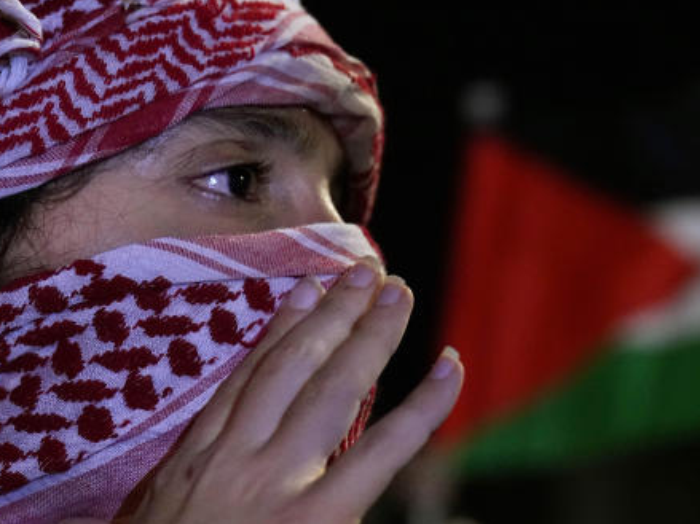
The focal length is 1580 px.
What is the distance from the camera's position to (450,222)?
965 cm

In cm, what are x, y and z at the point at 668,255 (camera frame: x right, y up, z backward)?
(99, 2, -487)

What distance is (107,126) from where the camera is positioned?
4.54 feet

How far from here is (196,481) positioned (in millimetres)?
1221

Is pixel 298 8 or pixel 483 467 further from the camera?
pixel 483 467

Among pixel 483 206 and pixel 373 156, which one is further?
pixel 483 206

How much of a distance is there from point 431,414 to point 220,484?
7.1 inches

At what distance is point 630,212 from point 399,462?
3.75 meters

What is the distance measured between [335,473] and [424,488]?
3.42m

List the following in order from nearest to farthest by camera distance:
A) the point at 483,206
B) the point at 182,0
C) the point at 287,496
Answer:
the point at 287,496 < the point at 182,0 < the point at 483,206

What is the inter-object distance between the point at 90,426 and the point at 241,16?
0.41 meters

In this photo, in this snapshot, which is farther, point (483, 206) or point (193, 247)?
point (483, 206)

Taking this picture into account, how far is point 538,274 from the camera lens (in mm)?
4731

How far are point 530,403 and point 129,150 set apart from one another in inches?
135

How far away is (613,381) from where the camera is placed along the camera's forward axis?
4.84 m

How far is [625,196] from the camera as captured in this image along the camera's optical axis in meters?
4.89

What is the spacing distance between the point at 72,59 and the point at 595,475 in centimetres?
909

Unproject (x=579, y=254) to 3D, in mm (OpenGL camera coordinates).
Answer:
(700, 24, -4808)

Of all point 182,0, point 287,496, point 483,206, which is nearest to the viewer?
point 287,496

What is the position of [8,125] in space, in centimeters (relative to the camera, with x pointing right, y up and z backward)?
(-29, 12, -136)

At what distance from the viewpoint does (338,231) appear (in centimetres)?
141

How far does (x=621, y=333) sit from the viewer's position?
4.81m

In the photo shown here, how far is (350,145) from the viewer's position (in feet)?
5.31
